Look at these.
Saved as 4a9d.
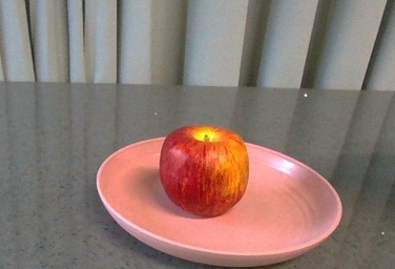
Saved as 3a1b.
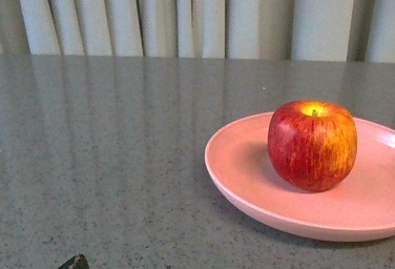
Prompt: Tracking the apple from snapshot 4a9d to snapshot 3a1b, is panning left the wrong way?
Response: Yes

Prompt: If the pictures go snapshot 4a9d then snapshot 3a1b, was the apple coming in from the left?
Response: Yes

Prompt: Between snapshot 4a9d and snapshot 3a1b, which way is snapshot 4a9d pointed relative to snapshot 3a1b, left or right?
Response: Right

